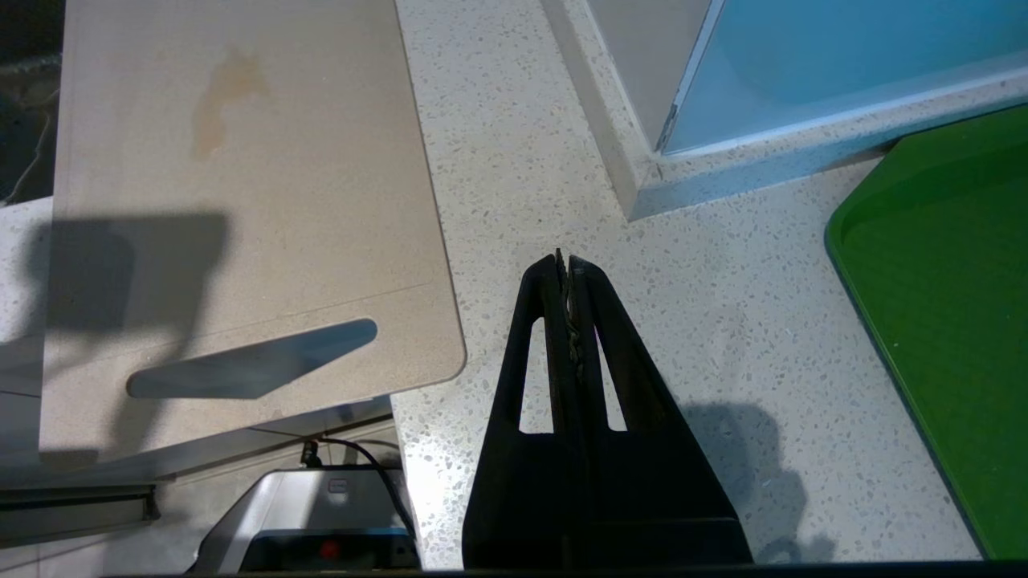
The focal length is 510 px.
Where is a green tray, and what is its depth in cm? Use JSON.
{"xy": [947, 322], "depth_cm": 30.4}
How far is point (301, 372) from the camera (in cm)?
31.0
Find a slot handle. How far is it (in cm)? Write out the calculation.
Location: (249, 366)
Endpoints: (139, 398), (364, 345)
Span in pixels = √((364 − 139)² + (398 − 345)²) = 231 px
Physical span ≈ 14.1 cm
Depth = focal length × physical span / span in pixels = 510 × 14.1 / 231 = 31.1 cm
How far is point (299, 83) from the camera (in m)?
0.379
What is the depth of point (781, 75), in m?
0.254
